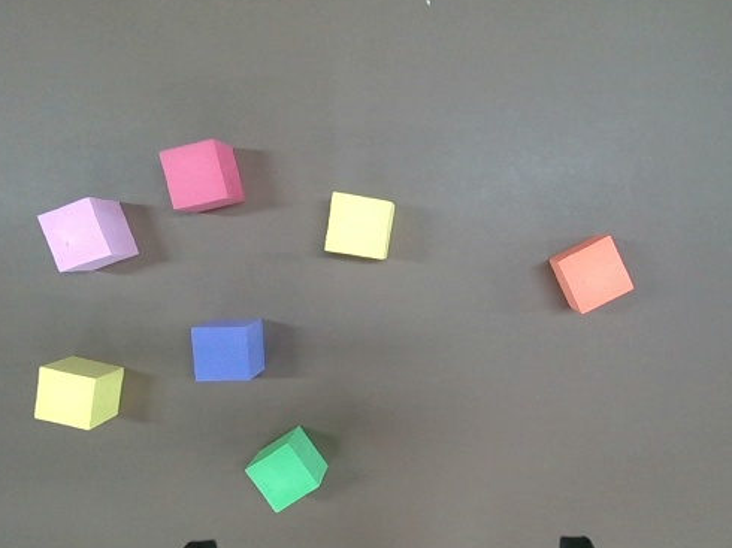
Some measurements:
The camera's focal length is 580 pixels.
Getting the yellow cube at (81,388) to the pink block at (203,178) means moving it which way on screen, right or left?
Right.
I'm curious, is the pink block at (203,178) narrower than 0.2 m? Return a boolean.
True
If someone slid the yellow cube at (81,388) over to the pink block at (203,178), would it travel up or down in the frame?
Up.
